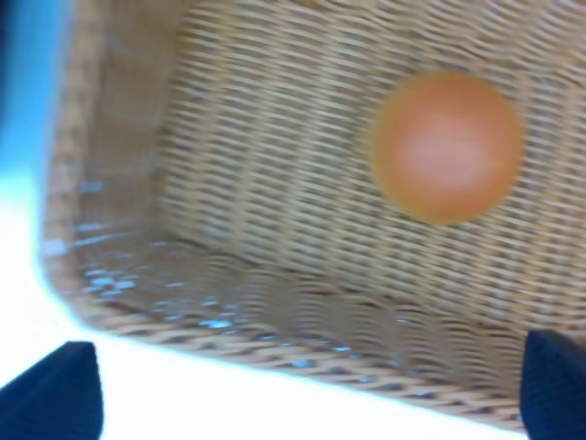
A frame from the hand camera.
Operator: How far off is the tan-orange basket seen at x=238, y=211 from whoever took this picture in centimetres?
Robot: approx. 27 centimetres
Operator: As seen in the photo, which lies farther from the camera: the spot at pixel x=549, y=178 or the spot at pixel x=82, y=368?
Robot: the spot at pixel x=549, y=178
Operator: How far off is the peach-coloured fruit seen at x=446, y=147 from whoever took this picture in centimetres?
Robot: approx. 23 centimetres
Operator: If I drew a straight line from the peach-coloured fruit seen at x=446, y=147 to the spot at pixel x=94, y=295, how long would it be in centimetres?
Robot: approx. 15 centimetres
Operator: Find the distance between the spot at pixel x=94, y=295 and the camera. (in centimetres)
Robot: approx. 21 centimetres
